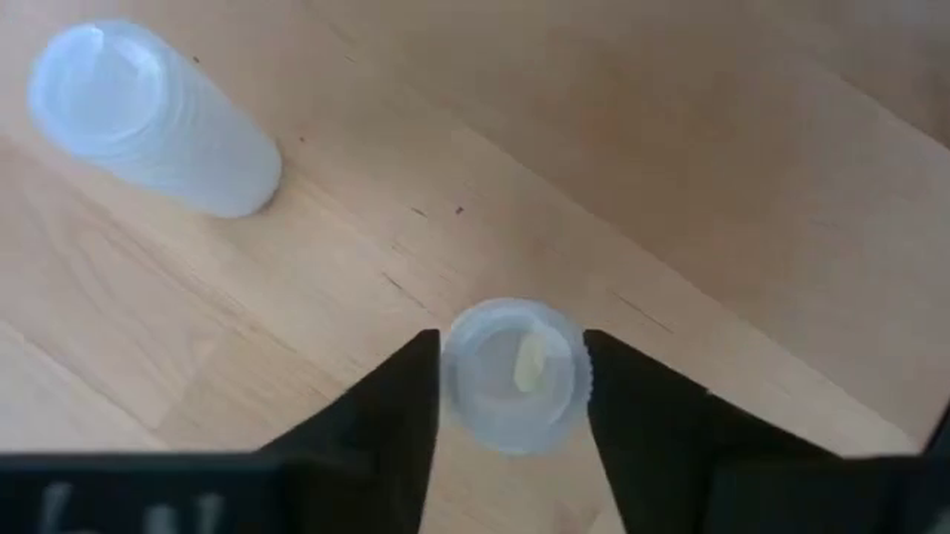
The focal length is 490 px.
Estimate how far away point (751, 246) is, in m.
0.164
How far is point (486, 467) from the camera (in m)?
0.154
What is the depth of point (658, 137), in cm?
16.7
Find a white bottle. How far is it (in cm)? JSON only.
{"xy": [129, 109], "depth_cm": 10.3}
